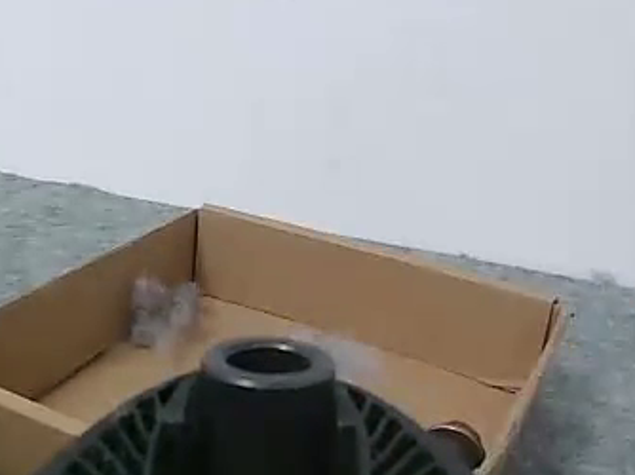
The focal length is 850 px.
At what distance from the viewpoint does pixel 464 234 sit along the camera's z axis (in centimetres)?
44.6

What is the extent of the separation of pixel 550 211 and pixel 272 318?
0.515ft

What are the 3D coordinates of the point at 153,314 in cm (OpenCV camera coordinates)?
(-6.3, 2.9, 32.7)

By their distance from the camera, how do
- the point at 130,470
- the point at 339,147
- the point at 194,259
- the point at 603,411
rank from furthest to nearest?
the point at 339,147 > the point at 194,259 > the point at 603,411 > the point at 130,470

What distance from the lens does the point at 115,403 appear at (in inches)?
11.66

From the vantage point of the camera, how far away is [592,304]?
15.86 inches

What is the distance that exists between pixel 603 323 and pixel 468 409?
0.351 ft

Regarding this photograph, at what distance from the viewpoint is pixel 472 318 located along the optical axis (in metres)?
0.322

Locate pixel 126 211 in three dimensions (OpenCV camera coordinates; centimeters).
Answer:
(-10.7, -1.4, 47.8)

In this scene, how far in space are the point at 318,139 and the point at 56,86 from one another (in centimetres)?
16.2

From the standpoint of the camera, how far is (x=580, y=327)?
38.0 centimetres

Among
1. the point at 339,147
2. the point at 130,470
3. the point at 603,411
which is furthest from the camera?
the point at 339,147

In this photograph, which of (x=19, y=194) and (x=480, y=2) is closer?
(x=480, y=2)

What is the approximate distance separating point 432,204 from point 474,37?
88 mm

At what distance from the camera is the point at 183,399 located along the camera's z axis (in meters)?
0.120

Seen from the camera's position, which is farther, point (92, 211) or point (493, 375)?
point (92, 211)

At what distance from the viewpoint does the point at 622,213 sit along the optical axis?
0.416 metres

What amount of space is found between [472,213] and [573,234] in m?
0.050

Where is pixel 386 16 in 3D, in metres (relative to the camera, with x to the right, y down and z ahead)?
(0.034, -0.109, 0.419)

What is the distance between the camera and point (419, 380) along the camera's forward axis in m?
0.325

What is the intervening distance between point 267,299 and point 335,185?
0.115m

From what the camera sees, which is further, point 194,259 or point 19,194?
point 19,194

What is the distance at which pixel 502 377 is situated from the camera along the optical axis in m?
0.323
